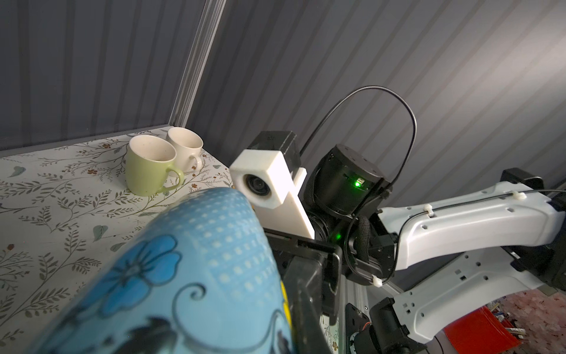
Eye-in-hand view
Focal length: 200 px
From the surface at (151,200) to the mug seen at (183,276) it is 18.0 inches.
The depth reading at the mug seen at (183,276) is 2.3 inches.
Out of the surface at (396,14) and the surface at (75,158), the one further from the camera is the surface at (396,14).
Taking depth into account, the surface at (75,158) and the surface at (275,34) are 21.6 inches apart.
